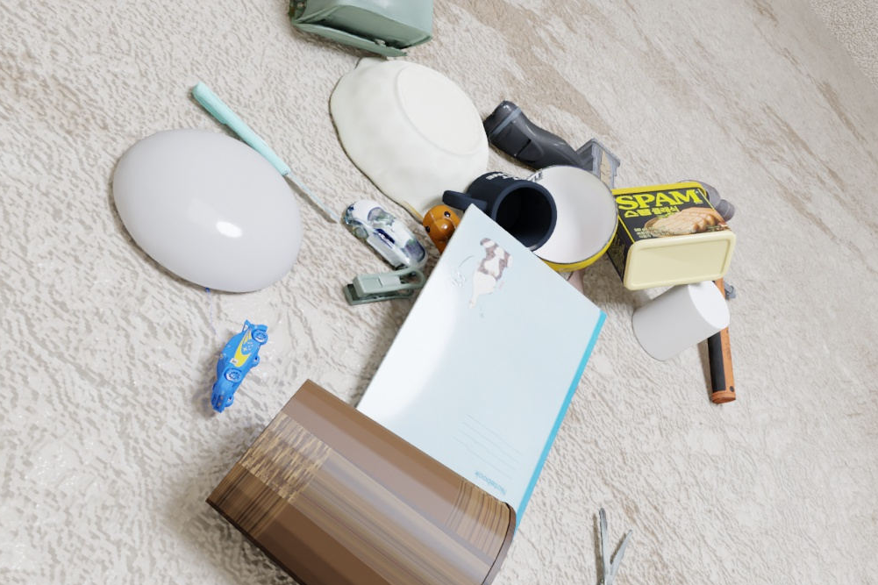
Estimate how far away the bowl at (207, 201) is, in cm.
63.0
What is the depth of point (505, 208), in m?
0.76
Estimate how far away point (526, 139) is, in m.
0.95
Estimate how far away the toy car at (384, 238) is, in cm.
75.0
